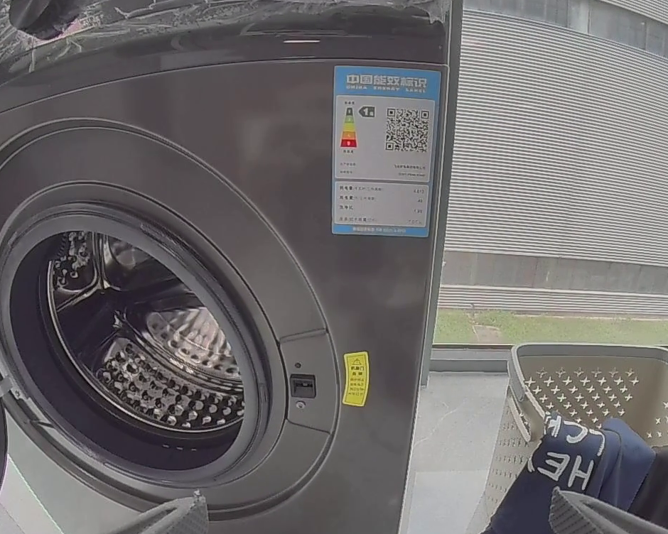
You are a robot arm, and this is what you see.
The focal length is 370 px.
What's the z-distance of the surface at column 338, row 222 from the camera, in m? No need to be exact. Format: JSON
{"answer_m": 0.26}
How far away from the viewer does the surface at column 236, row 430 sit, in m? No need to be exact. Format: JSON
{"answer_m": 0.41}
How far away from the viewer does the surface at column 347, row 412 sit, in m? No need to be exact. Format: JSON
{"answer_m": 0.31}
